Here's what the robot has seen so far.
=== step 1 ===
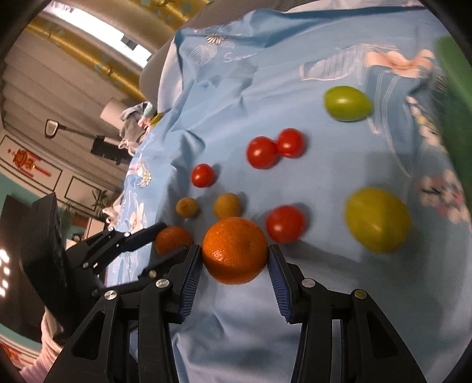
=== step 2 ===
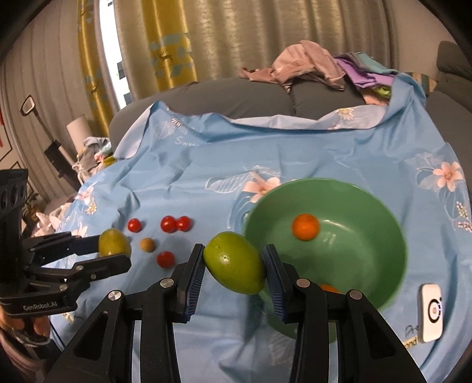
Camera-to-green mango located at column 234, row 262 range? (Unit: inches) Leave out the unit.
4

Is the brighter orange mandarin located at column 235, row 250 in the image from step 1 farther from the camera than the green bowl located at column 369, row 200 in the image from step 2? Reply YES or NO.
NO

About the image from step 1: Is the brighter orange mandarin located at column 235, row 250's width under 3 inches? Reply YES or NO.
YES

